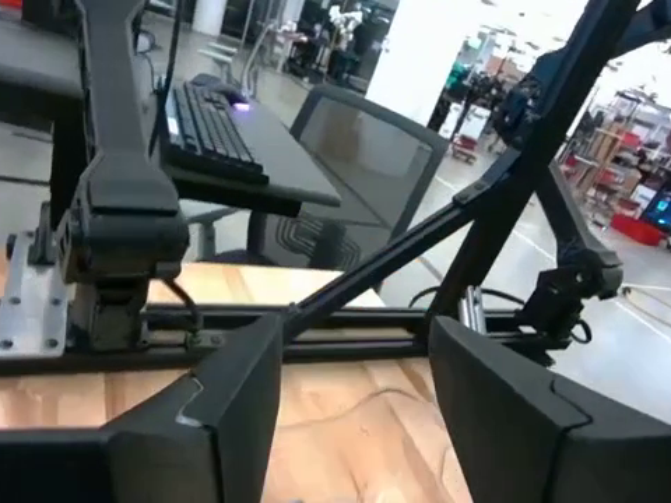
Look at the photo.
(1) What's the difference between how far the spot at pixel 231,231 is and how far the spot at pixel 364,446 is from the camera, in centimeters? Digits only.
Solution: 115.2
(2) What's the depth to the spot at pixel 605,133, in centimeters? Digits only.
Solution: 444.6
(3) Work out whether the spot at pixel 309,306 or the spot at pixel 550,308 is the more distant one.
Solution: spot at pixel 550,308
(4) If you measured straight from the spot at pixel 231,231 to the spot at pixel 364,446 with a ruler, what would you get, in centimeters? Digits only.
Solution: 123.8
